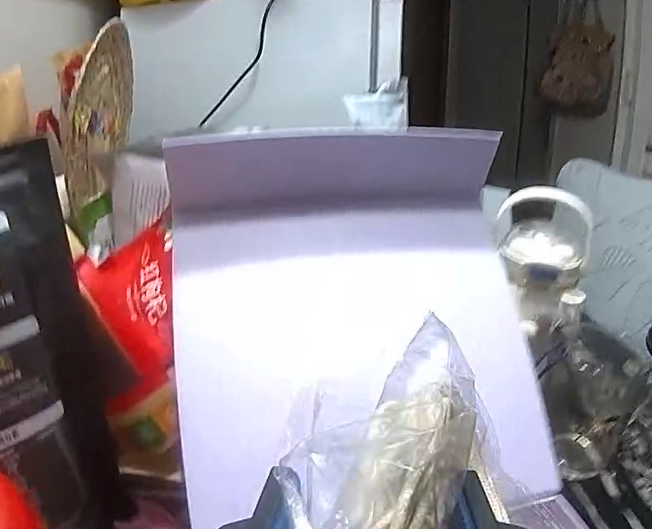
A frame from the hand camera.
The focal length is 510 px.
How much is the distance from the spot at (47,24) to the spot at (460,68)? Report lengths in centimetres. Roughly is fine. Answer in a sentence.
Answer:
The Euclidean distance from the spot at (47,24) to the spot at (460,68) measures 333 cm.
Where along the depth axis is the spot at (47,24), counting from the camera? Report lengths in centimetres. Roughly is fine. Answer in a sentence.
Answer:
From the viewpoint of this photo, the spot at (47,24) is 64 cm away.
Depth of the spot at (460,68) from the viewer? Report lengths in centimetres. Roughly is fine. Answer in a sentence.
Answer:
From the lens, the spot at (460,68) is about 346 cm away.
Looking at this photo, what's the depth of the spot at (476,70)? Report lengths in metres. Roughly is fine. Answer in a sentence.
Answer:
The estimated depth of the spot at (476,70) from the camera is 3.27 m.
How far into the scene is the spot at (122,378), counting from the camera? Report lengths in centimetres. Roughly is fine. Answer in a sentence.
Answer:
The depth of the spot at (122,378) is 26 cm.
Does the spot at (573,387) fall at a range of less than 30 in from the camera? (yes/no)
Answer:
Yes.
